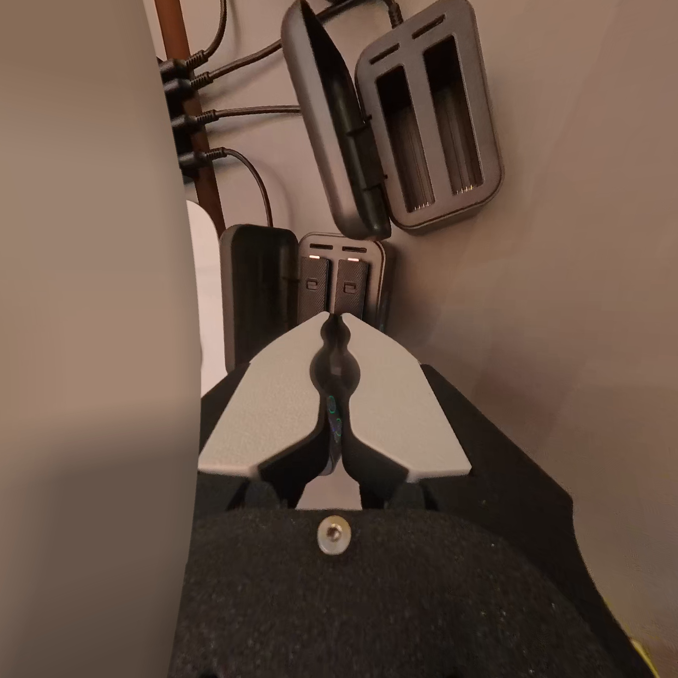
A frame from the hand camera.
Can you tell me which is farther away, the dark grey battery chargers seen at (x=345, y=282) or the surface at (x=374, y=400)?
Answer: the dark grey battery chargers seen at (x=345, y=282)
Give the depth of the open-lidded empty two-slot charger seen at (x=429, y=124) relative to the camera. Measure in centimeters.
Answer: 11.8 centimeters
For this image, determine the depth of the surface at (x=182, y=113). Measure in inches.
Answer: 7.8 inches
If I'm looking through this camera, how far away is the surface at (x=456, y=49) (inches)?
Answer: 4.4 inches
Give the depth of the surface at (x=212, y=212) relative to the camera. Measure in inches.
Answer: 8.6 inches
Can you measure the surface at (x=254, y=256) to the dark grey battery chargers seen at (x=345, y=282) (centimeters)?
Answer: 4.4 centimeters
